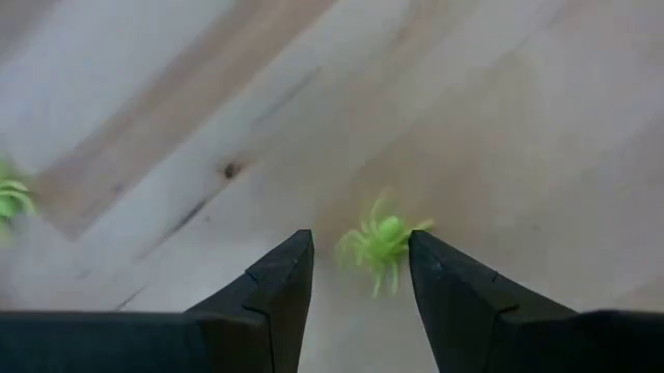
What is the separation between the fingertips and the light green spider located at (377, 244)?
about 0.5 cm
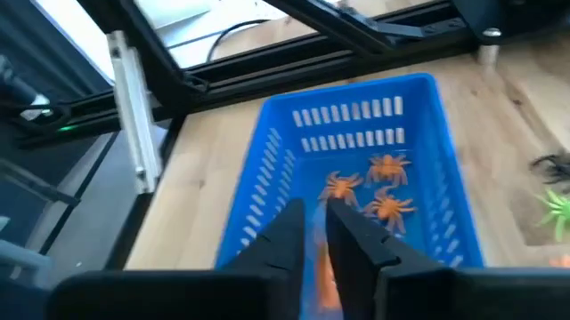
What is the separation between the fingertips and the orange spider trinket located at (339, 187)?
about 10.0 cm
